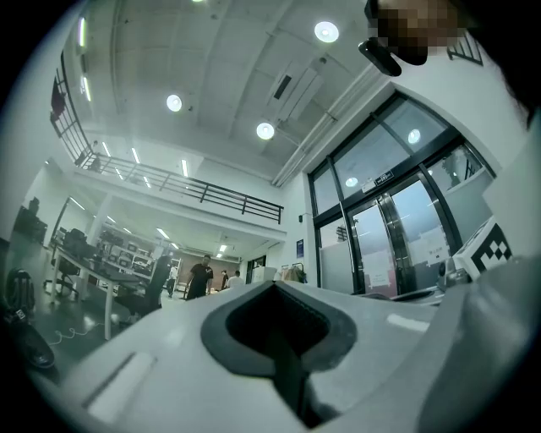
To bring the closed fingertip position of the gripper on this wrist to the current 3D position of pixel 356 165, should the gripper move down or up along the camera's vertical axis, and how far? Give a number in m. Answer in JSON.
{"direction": "up", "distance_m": 1.194}

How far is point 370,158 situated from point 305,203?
6.061ft

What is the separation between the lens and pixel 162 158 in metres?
4.23

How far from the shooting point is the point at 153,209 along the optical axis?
2455mm

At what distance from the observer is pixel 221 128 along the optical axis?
3852mm

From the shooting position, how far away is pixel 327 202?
3015mm

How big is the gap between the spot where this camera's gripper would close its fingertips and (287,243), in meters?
3.52

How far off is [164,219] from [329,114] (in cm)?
509.9

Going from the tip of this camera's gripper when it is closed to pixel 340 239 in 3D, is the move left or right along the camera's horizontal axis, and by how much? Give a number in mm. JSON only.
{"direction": "right", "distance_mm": 1390}

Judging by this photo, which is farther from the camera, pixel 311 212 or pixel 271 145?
pixel 271 145

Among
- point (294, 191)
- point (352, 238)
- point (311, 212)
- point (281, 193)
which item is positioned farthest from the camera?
point (281, 193)

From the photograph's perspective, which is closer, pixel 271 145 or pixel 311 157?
pixel 311 157

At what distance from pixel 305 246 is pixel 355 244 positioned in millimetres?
1098

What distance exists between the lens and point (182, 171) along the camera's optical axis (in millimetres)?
4962

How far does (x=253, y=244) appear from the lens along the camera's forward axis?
449.0 cm

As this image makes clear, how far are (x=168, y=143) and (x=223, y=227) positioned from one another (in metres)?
3.49

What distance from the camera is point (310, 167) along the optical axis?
3.65m

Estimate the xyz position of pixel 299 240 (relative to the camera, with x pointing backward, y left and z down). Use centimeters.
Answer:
(-309.0, -70.5, 58.6)

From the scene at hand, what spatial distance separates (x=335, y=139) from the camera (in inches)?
109.48

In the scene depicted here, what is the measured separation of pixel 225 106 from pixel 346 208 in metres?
4.57

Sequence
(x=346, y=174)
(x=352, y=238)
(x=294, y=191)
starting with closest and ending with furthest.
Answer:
(x=352, y=238) < (x=346, y=174) < (x=294, y=191)

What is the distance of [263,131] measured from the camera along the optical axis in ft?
10.36

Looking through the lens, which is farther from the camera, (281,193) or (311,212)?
(281,193)

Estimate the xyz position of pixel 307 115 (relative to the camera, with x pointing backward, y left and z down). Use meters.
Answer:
(-3.188, -1.092, -3.096)

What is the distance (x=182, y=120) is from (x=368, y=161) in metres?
5.81

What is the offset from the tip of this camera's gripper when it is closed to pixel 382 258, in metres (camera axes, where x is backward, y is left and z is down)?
(-1.393, -1.661, 0.567)

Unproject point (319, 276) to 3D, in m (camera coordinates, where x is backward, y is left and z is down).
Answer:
(-2.542, -1.064, 1.295)
